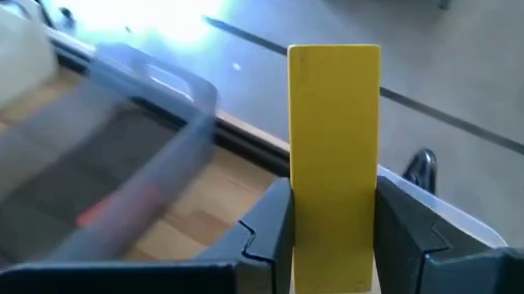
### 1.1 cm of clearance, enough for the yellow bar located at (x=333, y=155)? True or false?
False.

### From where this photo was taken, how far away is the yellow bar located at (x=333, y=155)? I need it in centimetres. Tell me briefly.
9.4 cm or so.

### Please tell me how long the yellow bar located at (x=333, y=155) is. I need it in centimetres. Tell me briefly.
I'd guess 7.2 cm.

